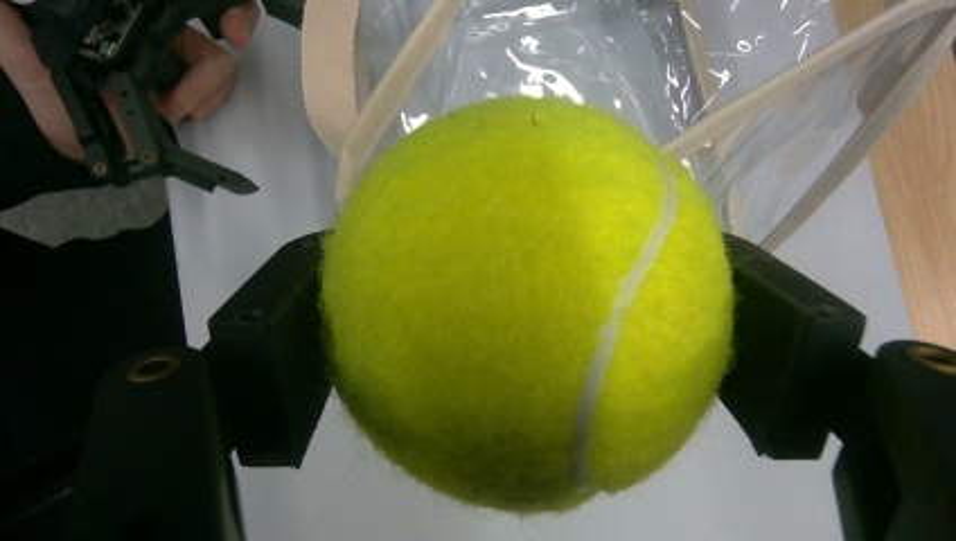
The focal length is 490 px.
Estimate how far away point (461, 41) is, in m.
0.348
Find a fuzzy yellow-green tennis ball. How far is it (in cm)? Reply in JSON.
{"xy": [524, 298], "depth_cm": 6.4}
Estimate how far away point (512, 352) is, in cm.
6.3
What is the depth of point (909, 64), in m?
0.180
